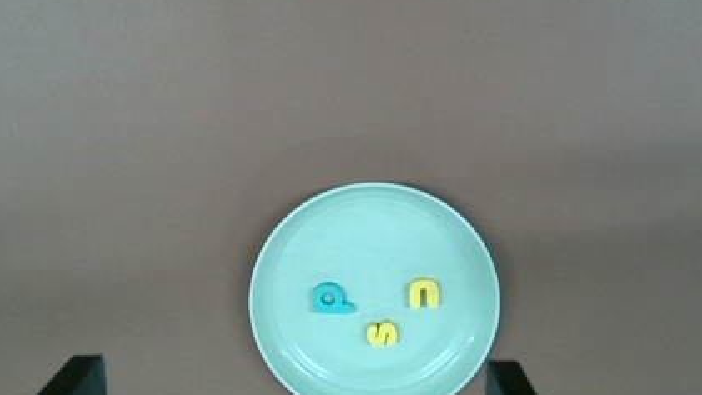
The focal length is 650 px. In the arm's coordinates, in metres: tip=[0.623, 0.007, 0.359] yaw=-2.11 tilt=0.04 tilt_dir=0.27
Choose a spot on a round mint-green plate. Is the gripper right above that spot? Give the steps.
Round mint-green plate: at (337, 269)
Spot straight below the gripper: (340, 173)
Gap right in the picture ≈ -0.004 m
Gap up in the picture ≈ -0.078 m
Picture right, in the arm's axes = (cos(yaw), sin(yaw)) = (cos(-2.11), sin(-2.11)) = (-0.513, -0.858)
Picture up, in the arm's axes = (-sin(yaw), cos(yaw)) = (0.858, -0.513)
Move = gap right × picture right + gap up × picture up = -0.004 × (-0.513, -0.858) + (-0.078) × (0.858, -0.513) = (-0.065, 0.043) m
Target = tip + move = (0.623, 0.007) + (-0.065, 0.043) = (0.558, 0.050) m
Length of the move = √((-0.065)² + 0.043²) = 0.078 m
Lined up (within 0.02 m)? 0.078 ≥ 0.02, so no
